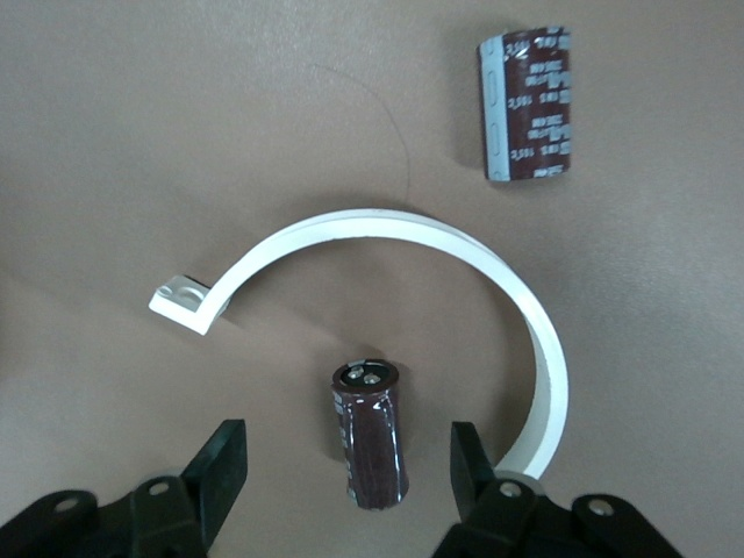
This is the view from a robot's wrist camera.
Tell me how long the dark brown electrolytic capacitor at (x=372, y=433) is, end to end. (in m) Round it.
0.07
